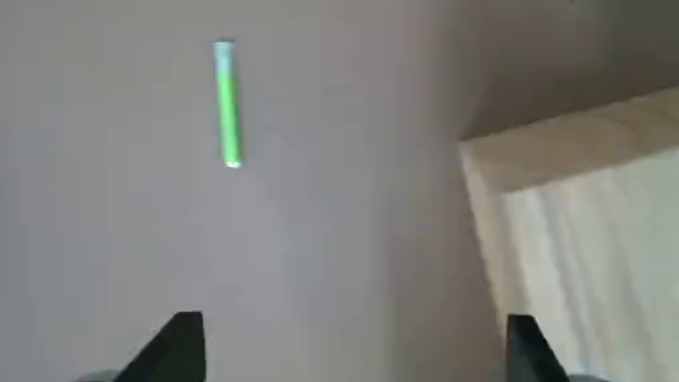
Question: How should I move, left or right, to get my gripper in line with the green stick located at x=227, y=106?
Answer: left

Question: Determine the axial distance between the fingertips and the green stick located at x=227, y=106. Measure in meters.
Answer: 0.396

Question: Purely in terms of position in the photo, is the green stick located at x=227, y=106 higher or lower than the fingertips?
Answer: higher

